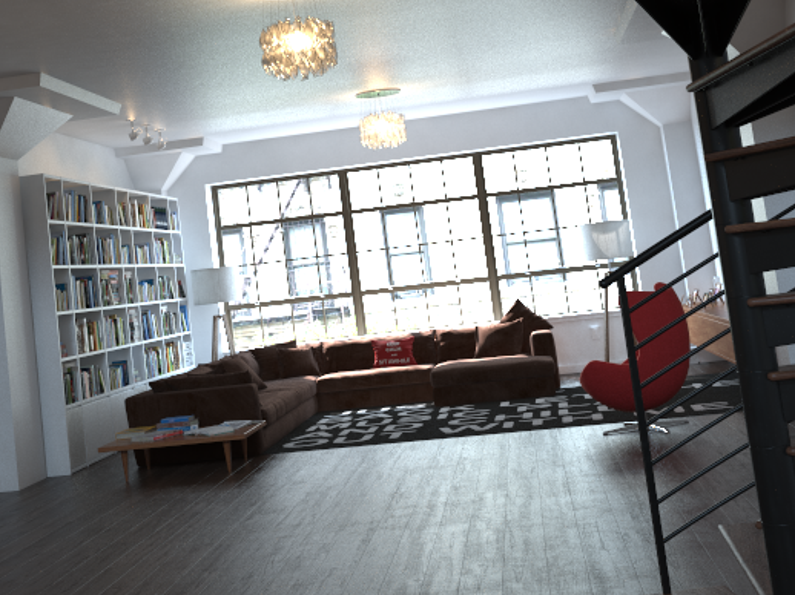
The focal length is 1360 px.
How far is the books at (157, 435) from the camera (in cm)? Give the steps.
Edges: (130, 439), (185, 433)
Physical size ≈ 41.5 cm
Size in the image = √((185 - 130)² + (439 - 433)²) = 55 px
Depth = focal length · physical size / size in the image = 1360 · 41.5 / 55 = 1026.2 cm
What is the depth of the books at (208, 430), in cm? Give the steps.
Edges: (188, 433), (232, 427)
Physical size ≈ 33.4 cm
Size in the image = √((232 - 188)² + (433 - 427)²) = 44 px
Depth = focal length · physical size / size in the image = 1360 · 33.4 / 44 = 1032.4 cm
